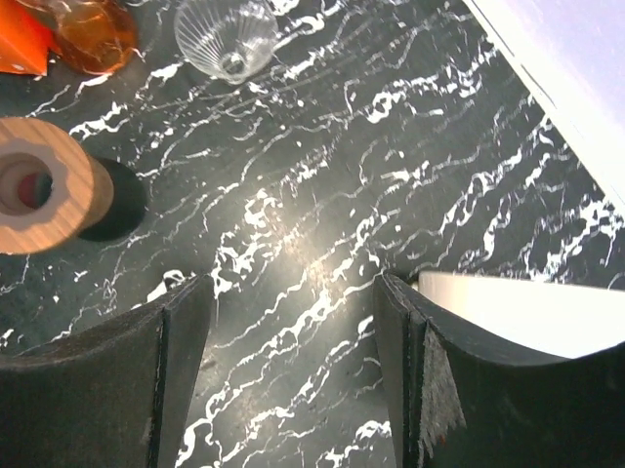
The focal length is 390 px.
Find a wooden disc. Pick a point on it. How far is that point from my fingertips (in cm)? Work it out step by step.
Where the fingertips would meet: pixel (292, 280), depth ≈ 14.9 cm
Wooden disc: pixel (33, 145), depth ≈ 27.6 cm
Ahead = object depth - fingertip depth = 27.6 - 14.9 = 12.7 cm
Right of the fingertips ≈ -19.5 cm
Down from the fingertips ≈ -8.4 cm
Distance = sqrt(ahead^2 + right^2 + down^2) = sqrt(12.7^2 + (-19.5)^2 + (-8.4)^2) = 24.7 cm
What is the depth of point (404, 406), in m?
0.10
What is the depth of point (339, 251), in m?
0.46
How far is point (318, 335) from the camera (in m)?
0.45
